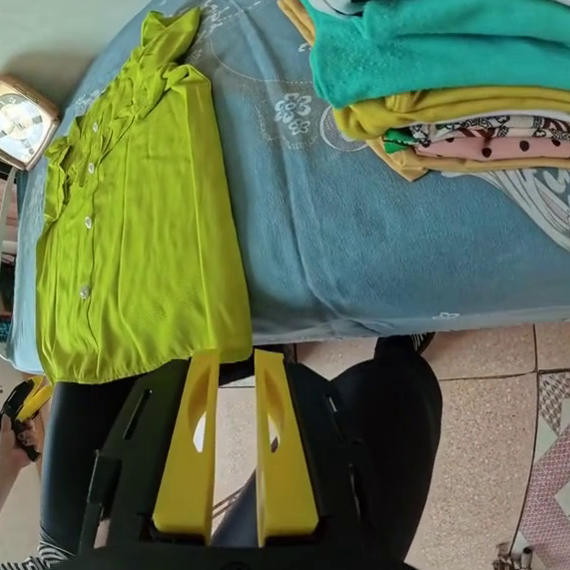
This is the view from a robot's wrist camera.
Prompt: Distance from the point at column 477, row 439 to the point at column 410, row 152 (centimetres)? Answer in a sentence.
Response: The 3D distance between the point at column 410, row 152 and the point at column 477, row 439 comes to 78 centimetres.

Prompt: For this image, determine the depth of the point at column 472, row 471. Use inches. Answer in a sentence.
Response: The estimated depth of the point at column 472, row 471 from the camera is 23 inches.

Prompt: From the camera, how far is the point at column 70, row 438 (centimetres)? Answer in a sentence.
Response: The point at column 70, row 438 is at a depth of 34 centimetres.

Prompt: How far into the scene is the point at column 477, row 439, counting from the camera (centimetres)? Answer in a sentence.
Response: Looking through the camera, the point at column 477, row 439 is about 60 centimetres away.

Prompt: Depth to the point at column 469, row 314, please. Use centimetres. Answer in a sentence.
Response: The point at column 469, row 314 appears at a camera distance of 23 centimetres.

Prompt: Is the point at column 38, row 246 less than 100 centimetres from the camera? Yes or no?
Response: Yes

